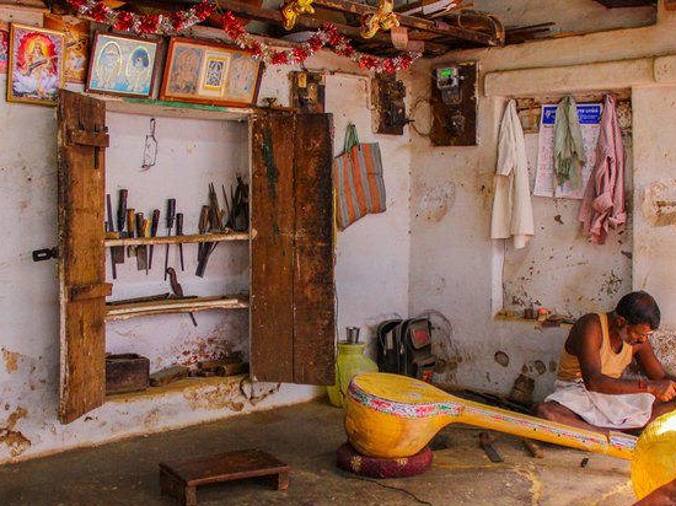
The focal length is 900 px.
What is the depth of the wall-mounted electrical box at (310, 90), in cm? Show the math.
Edges: (307, 70), (307, 111)
True size ≈ 33.2 cm
Apparent size = 111 - 70 = 41 px
Depth = focal length * true size / apparent size = 900 * 33.2 / 41 = 728.8 cm
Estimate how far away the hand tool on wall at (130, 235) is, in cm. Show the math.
Edges: (132, 208), (130, 257)
True size ≈ 35.8 cm
Apparent size = sqrt((132 - 130)^2 + (257 - 208)^2) = 49 px
Depth = focal length * true size / apparent size = 900 * 35.8 / 49 = 657.6 cm
